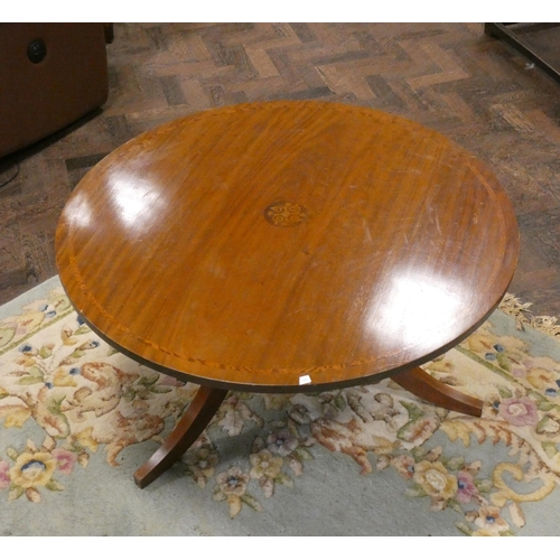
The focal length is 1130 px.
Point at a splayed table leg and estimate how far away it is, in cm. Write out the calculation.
Position in the image: (182, 435)
Opposite edges: (139, 486), (221, 389)
Apparent size = sqrt((221 - 139)**2 + (486 - 389)**2) = 127 px
True size ~ 25.0 cm
Depth = focal length * true size / apparent size = 1130 * 25.0 / 127 = 222.4 cm
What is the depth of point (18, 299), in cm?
262.4
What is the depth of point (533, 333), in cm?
252.4
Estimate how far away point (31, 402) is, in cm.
239.0
